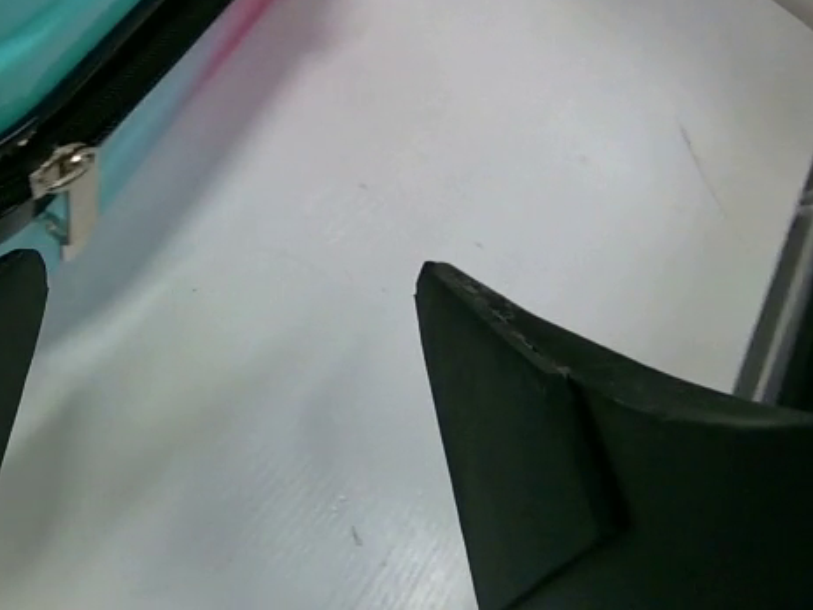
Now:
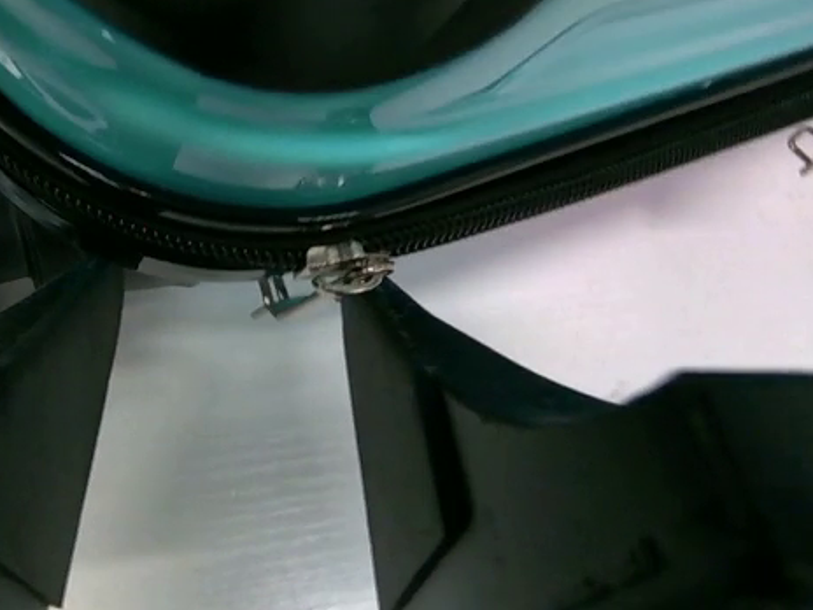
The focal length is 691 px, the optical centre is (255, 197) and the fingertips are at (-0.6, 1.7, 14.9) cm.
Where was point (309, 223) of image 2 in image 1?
[5, 145]
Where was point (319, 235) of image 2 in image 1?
[26, 152]
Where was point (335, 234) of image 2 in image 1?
[36, 144]
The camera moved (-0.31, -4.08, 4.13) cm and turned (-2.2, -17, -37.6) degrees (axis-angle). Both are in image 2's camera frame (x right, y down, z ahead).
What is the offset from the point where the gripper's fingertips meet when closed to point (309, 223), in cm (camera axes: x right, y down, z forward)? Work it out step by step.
Match in image 1: (5, 145)
Lens distortion: small
Without the rotation = (5, 145) rotated by (2.2, 17, 37.6) degrees = (293, 50)
Parallax in y = 50 - 223 = -173 px
Pixels from centre = 50 - 197 = -147 px
Depth = (focal length · move down - pixels from centre · move ahead) / parallax = (691 · (-4.08) - (-147) · 4.13) / (-173) = (-2819.28 - (-607.11)) / (-173) = -2212.17 / (-173) = 12.8 cm
Right of the camera = (x - centre x) · depth / focal length = (309 - 255) · 12.8 / 691 = 1.0 cm
Down from the camera = (y - centre y) · depth / focal length = (223 - 197) · 12.8 / 691 = 0.5 cm
Offset = (right, down, depth) - fingertips = (1.0, 0.5, 12.8) - (-0.6, 1.7, 14.9) = (1.6, -1.2, -2.1) cm
Between the fingers? no
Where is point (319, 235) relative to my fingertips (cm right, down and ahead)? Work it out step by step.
Match in image 1: (26, 152)
Lens distortion: small
Without the rotation = (26, 152) rotated by (2.2, 17, 37.6) degrees = (304, 67)
Parallax in y = 67 - 235 = -168 px
Pixels from centre = 67 - 197 = -130 px
Depth = (focal length · move down - pixels from centre · move ahead) / parallax = (691 · (-4.08) - (-130) · 4.13) / (-168) = (-2819.28 - (-536.9)) / (-168) = -2282.38 / (-168) = 13.6 cm
Right of the camera = (x - centre x) · depth / focal length = (319 - 255) · 13.6 / 691 = 1.3 cm
Down from the camera = (y - centre y) · depth / focal length = (235 - 197) · 13.6 / 691 = 0.7 cm
Offset = (right, down, depth) - fingertips = (1.3, 0.7, 13.6) - (-0.6, 1.7, 14.9) = (1.9, -1.0, -1.3) cm
Between the fingers? maybe
